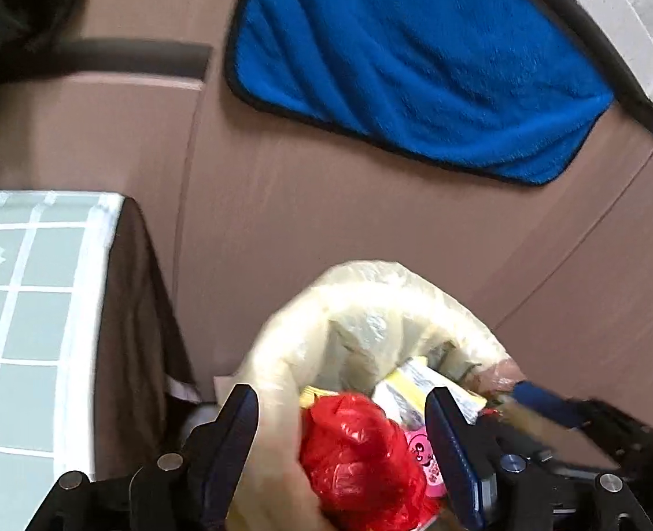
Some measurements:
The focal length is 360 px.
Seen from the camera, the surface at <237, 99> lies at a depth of 22.4 cm.
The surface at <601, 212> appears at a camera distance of 32.2 cm.
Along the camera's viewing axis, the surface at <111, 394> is 16.1 cm out.
